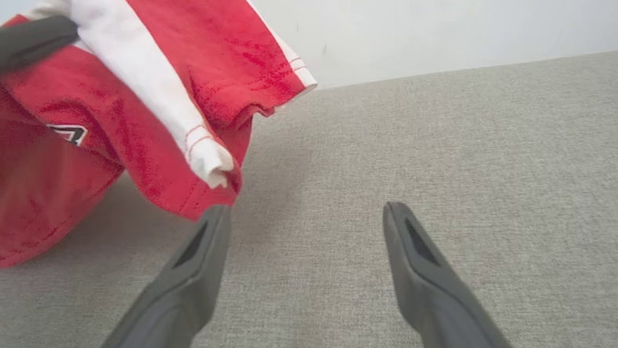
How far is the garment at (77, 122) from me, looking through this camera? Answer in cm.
16.2 cm
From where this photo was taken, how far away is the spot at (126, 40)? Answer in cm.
16.4 cm
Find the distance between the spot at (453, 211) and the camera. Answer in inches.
8.4 in
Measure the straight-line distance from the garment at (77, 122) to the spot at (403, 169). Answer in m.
0.184 m
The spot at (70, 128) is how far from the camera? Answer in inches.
6.3 in
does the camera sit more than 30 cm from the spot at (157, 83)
no
